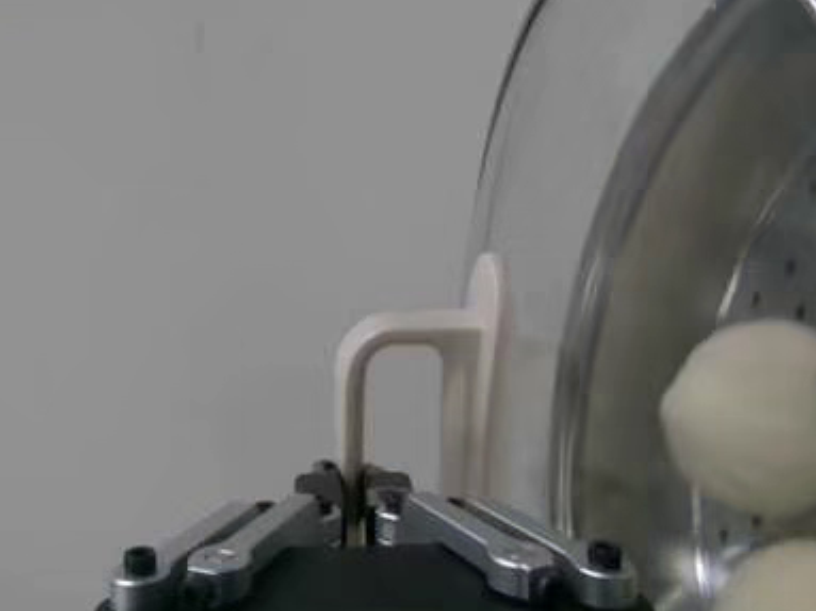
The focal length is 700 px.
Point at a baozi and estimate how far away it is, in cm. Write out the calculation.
Position in the image: (757, 418)
Edge pixels: (718, 502), (806, 327)
Size in the image = sqrt((806 - 718)^2 + (502 - 327)^2) = 196 px
Physical size ≈ 7.5 cm
Depth = focal length * physical size / size in the image = 700 * 7.5 / 196 = 26.8 cm
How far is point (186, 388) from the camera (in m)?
0.53
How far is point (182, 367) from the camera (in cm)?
52.4
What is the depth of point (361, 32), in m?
0.49
